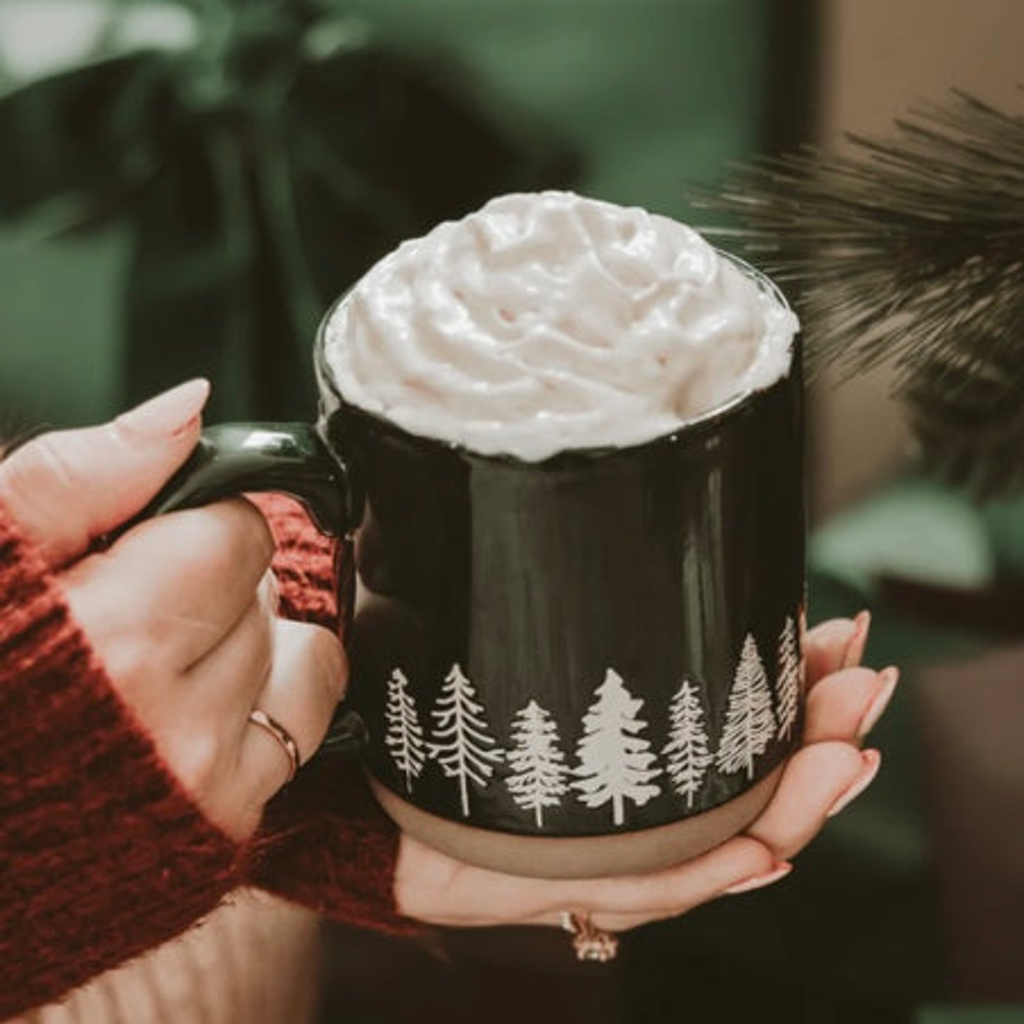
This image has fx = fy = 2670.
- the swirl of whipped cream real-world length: 8.4 cm
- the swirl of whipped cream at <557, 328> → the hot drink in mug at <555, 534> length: 3.7 cm
